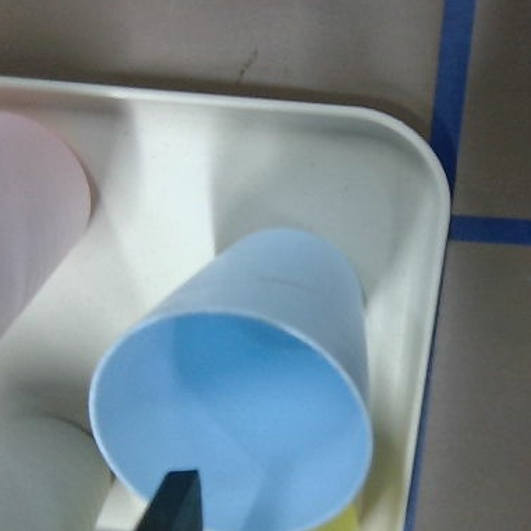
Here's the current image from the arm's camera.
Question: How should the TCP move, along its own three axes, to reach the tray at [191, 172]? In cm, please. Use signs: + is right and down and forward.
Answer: -7.0, -7.6, 7.9

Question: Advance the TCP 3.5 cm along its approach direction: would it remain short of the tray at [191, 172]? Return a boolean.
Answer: true

